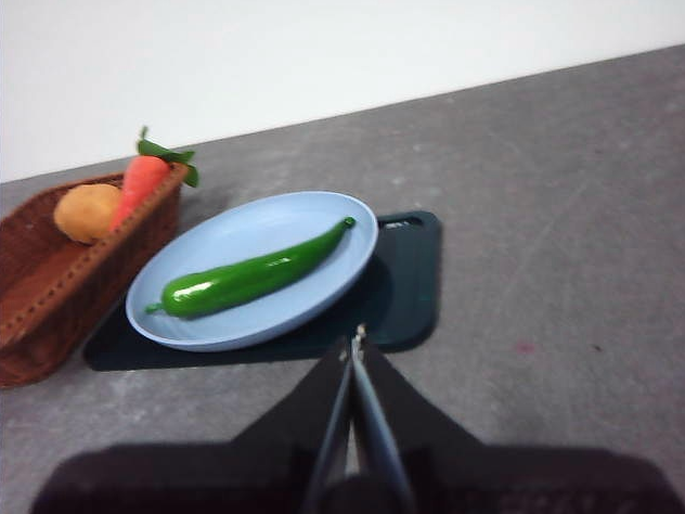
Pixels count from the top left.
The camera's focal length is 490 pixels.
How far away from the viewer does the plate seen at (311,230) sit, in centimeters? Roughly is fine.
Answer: About 42 centimeters
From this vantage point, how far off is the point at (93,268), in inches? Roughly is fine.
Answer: About 15 inches
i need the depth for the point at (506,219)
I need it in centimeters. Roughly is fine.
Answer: About 38 centimeters
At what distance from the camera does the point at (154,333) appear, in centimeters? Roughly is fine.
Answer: About 34 centimeters
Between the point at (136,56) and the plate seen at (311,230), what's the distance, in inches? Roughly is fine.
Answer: About 20 inches
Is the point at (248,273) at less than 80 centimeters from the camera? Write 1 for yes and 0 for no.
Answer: 1
